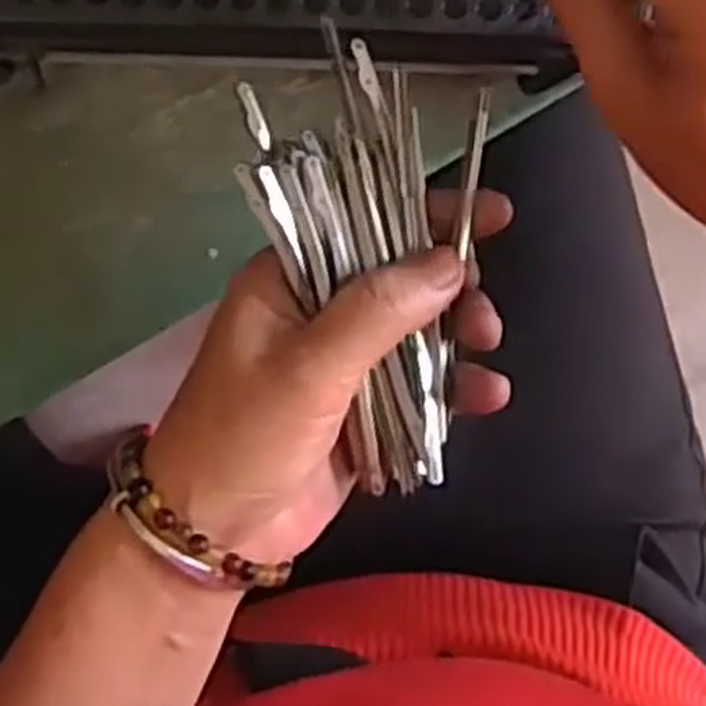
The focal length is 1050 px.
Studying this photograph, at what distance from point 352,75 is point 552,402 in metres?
0.213

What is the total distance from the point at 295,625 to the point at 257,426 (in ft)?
0.488

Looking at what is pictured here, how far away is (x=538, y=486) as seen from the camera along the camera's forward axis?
47.1 cm

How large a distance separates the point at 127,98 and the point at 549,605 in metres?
0.271

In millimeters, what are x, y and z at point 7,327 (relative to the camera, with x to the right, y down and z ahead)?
(-142, -11, 435)

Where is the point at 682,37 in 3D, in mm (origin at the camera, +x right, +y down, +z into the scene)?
(79, -76, 242)

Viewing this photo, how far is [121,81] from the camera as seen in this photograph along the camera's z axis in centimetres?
42.6

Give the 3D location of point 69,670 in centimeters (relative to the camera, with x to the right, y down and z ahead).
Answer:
(-8.1, 9.0, 31.6)

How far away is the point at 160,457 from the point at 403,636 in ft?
0.489

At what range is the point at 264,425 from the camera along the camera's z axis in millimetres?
298

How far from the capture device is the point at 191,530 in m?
0.304

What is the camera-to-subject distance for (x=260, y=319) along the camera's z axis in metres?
0.314

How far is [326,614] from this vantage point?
0.431 meters

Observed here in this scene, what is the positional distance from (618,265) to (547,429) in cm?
8.6

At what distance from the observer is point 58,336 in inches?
17.06

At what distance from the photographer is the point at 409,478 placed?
32.7cm

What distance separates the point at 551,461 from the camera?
472 mm

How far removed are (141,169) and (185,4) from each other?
0.105 m
